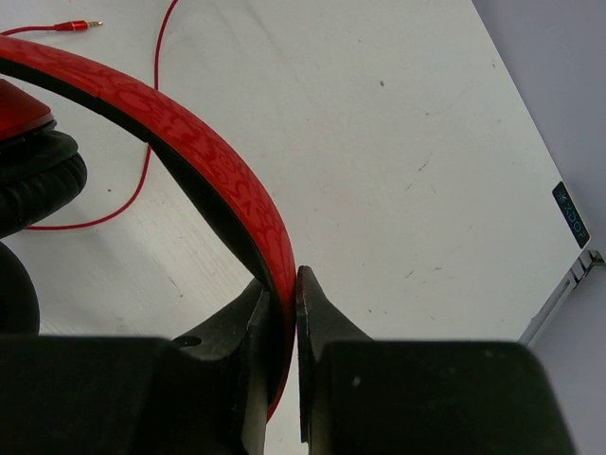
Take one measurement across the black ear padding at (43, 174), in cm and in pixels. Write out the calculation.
Actual span ≈ 2.7 cm
Endpoints: (43, 132), (43, 217)
Span in the image = 217 − 132 = 85 px
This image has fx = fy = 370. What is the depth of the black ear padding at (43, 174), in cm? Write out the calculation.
Depth = focal length × actual span ÷ span in the image = 370 × 2.7 ÷ 85 = 11.8 cm
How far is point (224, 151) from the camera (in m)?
0.11
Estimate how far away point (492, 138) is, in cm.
51.6
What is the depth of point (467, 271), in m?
0.48
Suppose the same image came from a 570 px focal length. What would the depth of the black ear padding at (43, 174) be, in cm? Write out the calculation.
Depth = focal length × actual span ÷ span in the image = 570 × 2.7 ÷ 85 = 18.1 cm
